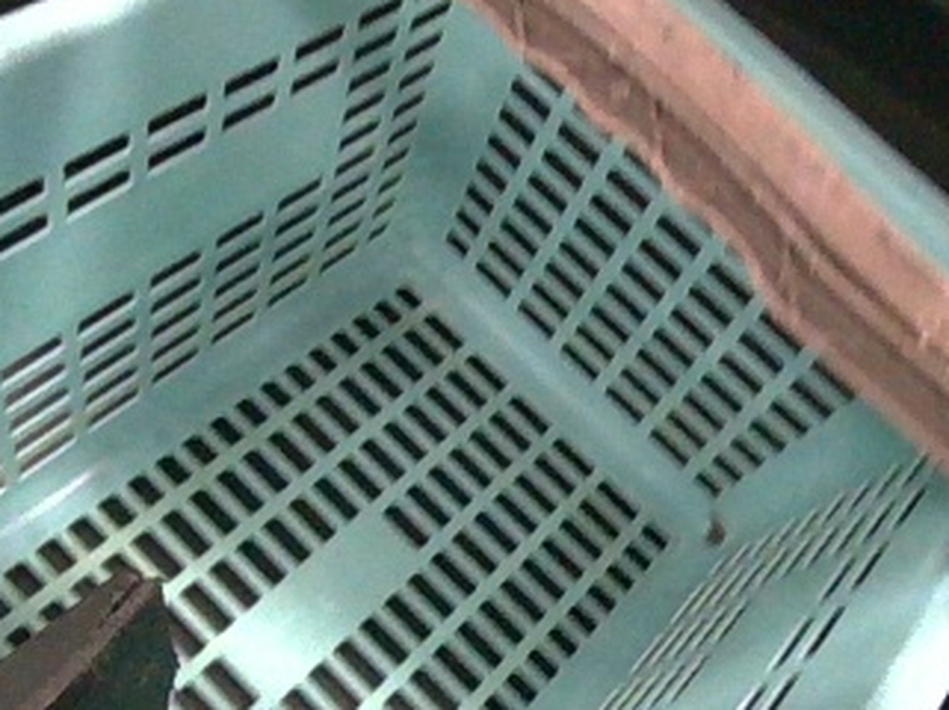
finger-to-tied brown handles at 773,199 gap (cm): 12
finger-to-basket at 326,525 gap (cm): 39
